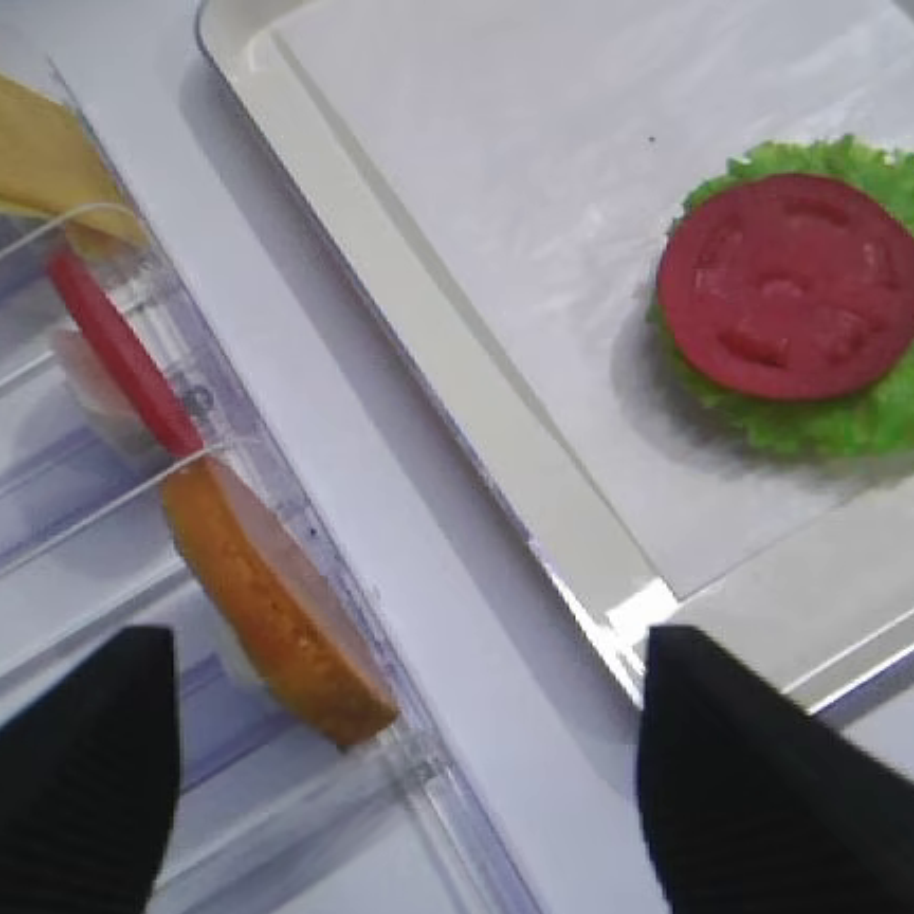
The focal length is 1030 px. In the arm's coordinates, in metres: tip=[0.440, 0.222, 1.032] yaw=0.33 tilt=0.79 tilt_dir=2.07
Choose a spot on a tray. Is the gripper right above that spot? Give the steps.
Tray: pixel (496, 189)
Going straight down, the gripper lands at: (526, 824)
Offset right in the picture ≈ 0.001 m
Offset up in the picture ≈ 0.233 m
Picture right, in the arm's axes = (cos(yaw), sin(yaw)) = (cos(0.33), sin(0.33)) = (0.946, 0.324)
Picture up, in the arm's axes = (-sin(yaw), cos(yaw)) = (-0.324, 0.946)
Move = offset right · picture right + offset up · picture up = 0.001 · (0.946, 0.324) + 0.233 · (-0.324, 0.946) = (-0.075, 0.221) m
Goal = tip + move = (0.440, 0.222) + (-0.075, 0.221) = (0.365, 0.443) m
Distance to move = √((-0.075)² + 0.221²) = 0.233 m
Lined up (within 0.02 m)? 0.233 ≥ 0.02, so no
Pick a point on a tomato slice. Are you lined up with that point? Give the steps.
Tomato slice: pixel (792, 284)
Going straight down, the gripper lands at: (526, 824)
Offset right in the picture ≈ 0.097 m
Offset up in the picture ≈ 0.161 m
Picture right, in the arm's axes = (cos(yaw), sin(yaw)) = (cos(0.33), sin(0.33)) = (0.946, 0.324)
Picture up, in the arm's axes = (-sin(yaw), cos(yaw)) = (-0.324, 0.946)
Move = offset right · picture right + offset up · picture up = 0.097 · (0.946, 0.324) + 0.161 · (-0.324, 0.946) = (0.040, 0.184) m
Goal = tip + move = (0.440, 0.222) + (0.040, 0.184) = (0.480, 0.406) m
Distance to move = √(0.040² + 0.184²) = 0.188 m
Lined up (within 0.02 m)? 0.188 ≥ 0.02, so no
